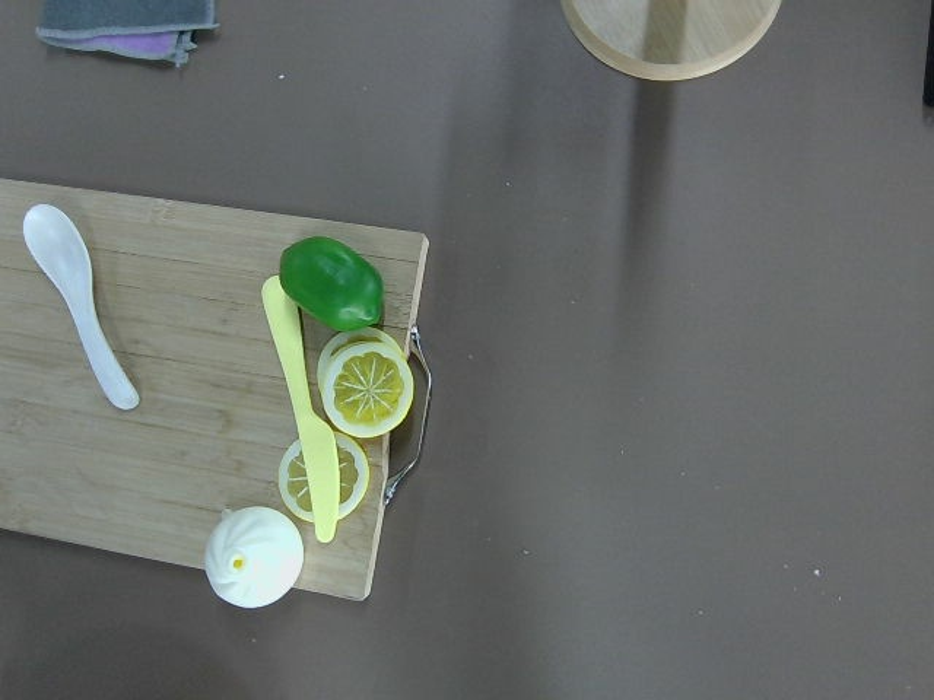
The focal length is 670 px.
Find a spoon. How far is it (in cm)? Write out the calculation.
Pixel: (53, 239)
Endpoints: (35, 205), (138, 402)
Size in pixels = sqrt((138 - 35)^2 + (402 - 205)^2) = 222 px
Real size: about 14.9 cm
Depth = focal length * real size / size in pixels = 670 * 14.9 / 222 = 45.0 cm
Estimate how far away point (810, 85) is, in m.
0.442
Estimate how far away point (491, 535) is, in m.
0.431
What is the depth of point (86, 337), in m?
0.439
